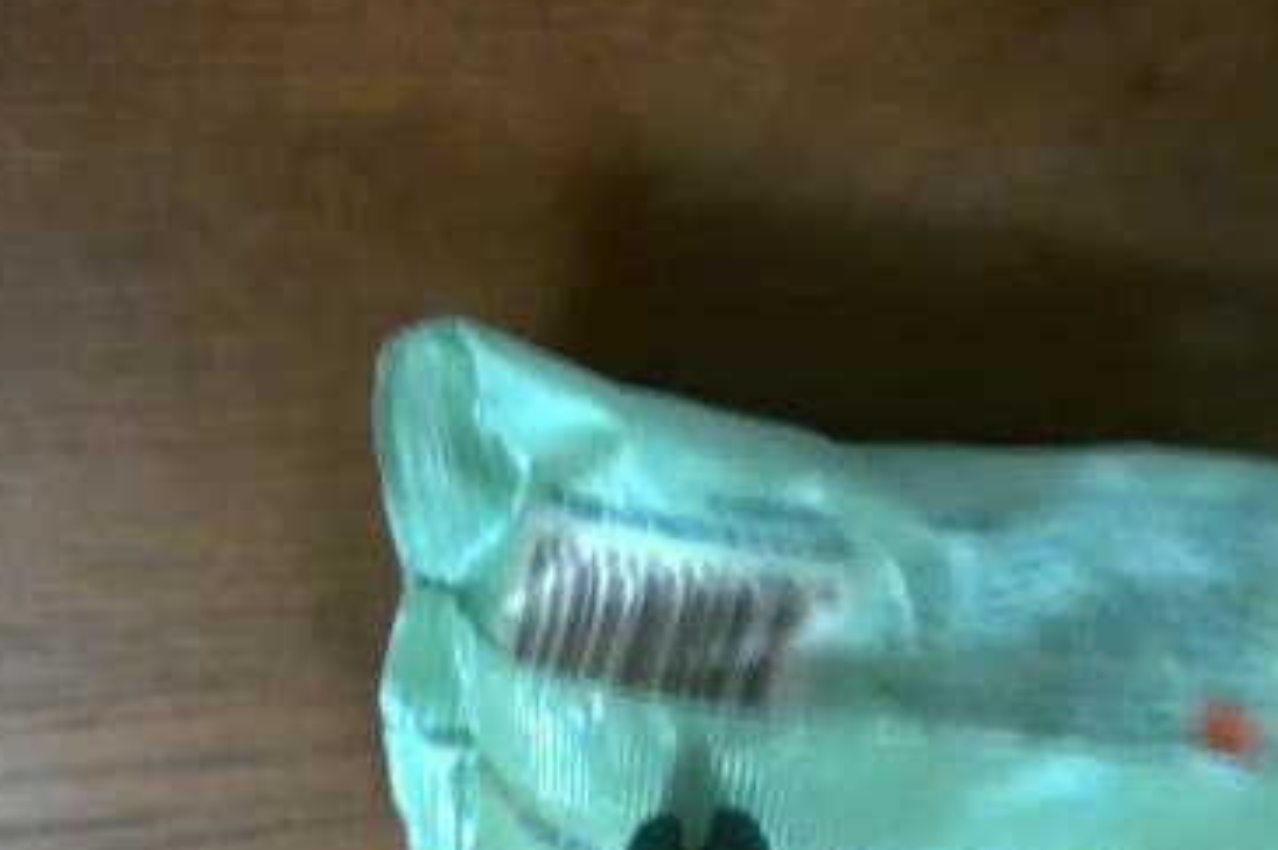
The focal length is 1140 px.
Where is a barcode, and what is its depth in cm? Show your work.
Pixel: (639, 620)
Edge pixels: (514, 596), (790, 646)
Apparent size = sqrt((790 - 514)^2 + (646 - 596)^2) = 280 px
True size ≈ 2.4 cm
Distance = focal length * true size / apparent size = 1140 * 2.4 / 280 = 9.8 cm
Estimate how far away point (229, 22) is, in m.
0.100
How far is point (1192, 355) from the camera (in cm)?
12.7
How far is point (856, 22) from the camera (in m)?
0.109
